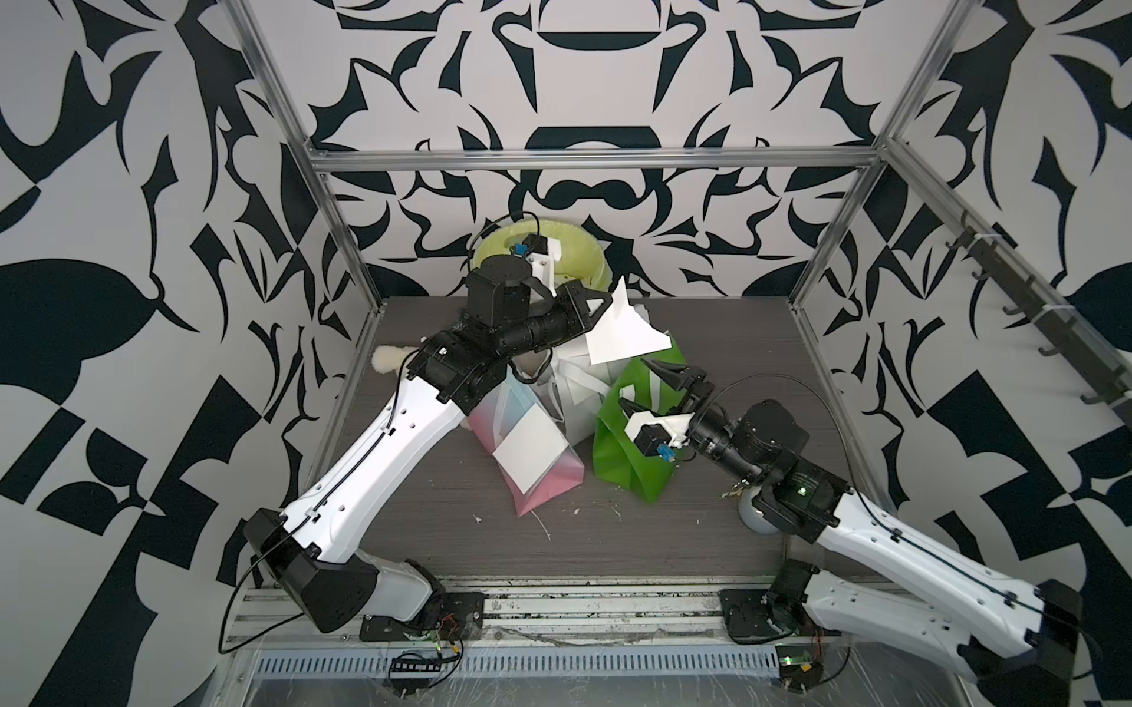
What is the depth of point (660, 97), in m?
0.887
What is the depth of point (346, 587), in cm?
42.0
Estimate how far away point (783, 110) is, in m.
0.901
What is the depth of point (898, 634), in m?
0.533
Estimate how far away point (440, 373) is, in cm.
46.4
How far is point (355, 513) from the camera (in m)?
0.407
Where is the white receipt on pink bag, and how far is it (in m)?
(530, 449), 0.783 m
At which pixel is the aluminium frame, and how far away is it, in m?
(691, 603), 0.767 m
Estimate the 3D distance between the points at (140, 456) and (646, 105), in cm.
100.1
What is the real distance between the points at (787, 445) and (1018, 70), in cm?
73.0
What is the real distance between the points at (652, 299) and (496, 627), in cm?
89.3
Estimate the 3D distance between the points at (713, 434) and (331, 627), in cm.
46.1
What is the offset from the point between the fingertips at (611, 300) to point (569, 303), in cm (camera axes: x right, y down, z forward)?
-6.1, 1.3, -8.6
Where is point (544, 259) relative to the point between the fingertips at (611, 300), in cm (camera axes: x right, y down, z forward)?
-9.4, -4.9, -5.0
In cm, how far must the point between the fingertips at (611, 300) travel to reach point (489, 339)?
22.2
